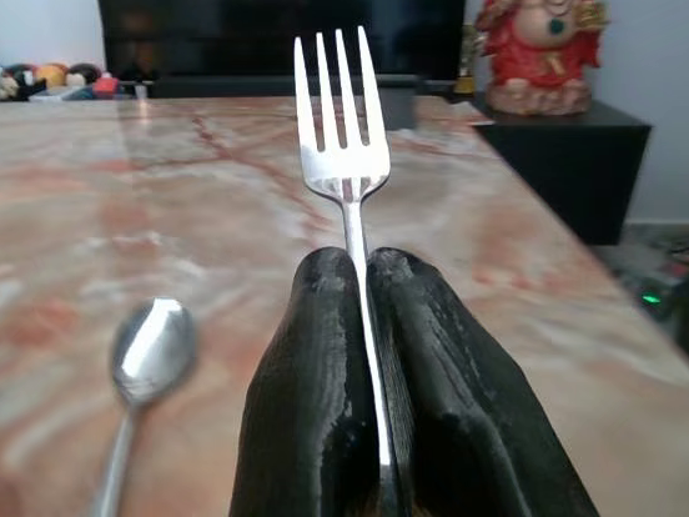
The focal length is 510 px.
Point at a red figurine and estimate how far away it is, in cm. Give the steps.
Location: (543, 24)
Edges: (476, 23), (605, 23)
Size in pixels = 605 − 476 = 129 px
True size ≈ 28.9 cm
Distance = focal length × true size ÷ size in pixels = 510 × 28.9 ÷ 129 = 114.3 cm
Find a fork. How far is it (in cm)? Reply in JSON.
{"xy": [343, 156], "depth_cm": 13.2}
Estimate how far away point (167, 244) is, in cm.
35.9
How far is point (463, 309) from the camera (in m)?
0.077
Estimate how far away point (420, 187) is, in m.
0.446
